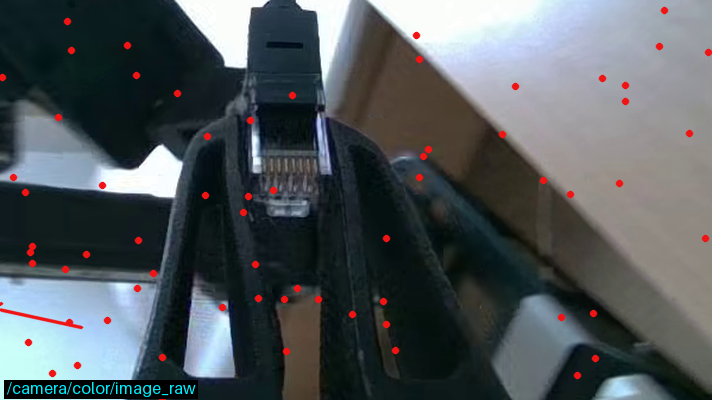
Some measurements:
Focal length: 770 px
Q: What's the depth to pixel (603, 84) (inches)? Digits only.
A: 22.5
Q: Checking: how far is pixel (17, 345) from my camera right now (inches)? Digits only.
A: 73.1
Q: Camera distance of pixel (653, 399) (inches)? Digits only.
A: 20.6
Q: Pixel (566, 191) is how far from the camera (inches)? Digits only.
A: 22.9
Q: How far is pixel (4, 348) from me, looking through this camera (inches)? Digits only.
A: 73.0
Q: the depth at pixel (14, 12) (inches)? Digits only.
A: 8.4
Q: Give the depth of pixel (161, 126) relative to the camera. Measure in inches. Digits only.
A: 9.1
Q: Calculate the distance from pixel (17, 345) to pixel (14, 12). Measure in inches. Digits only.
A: 73.3
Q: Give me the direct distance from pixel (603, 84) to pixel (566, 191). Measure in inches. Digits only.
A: 3.1
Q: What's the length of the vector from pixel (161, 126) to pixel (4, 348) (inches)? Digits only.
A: 73.5
